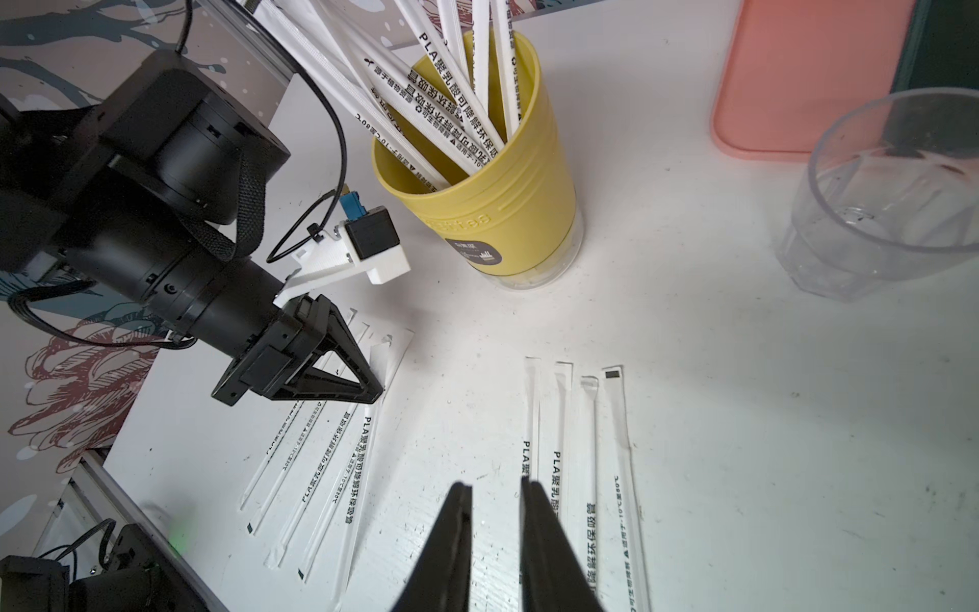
The approach depth from the fingertips to the white strip at column 613, row 387 is about 5.9 in.
In the gripper's frame, the pink tray at column 814, row 56 sits relative to its pointing line, up or down, at 5.2 in up.
Laterally, the white strip at column 613, row 387 lies away from the gripper tips by 3.7 in right.
The lateral offset of the pink tray at column 814, row 56 from the gripper fingertips is 10.3 in right.
To be level with the pink tray at column 814, row 56, the gripper must still advance 10.8 in.
